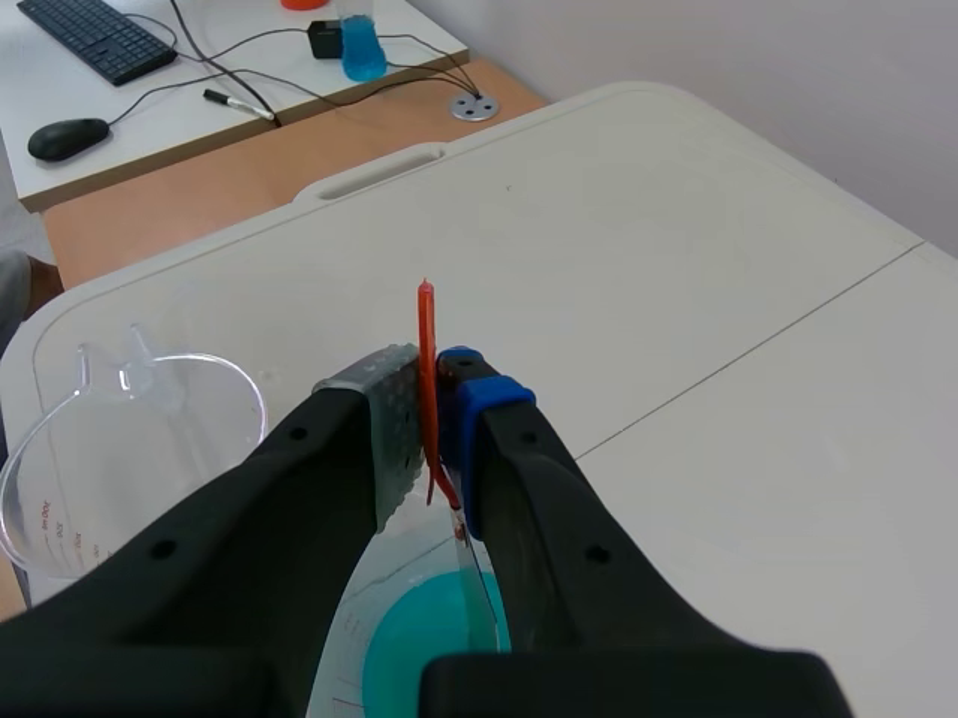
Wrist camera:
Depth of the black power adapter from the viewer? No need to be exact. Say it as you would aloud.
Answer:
Nine hundred twenty-four millimetres.
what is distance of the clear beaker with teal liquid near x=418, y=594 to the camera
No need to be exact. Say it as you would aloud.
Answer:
Two hundred thirty-three millimetres.
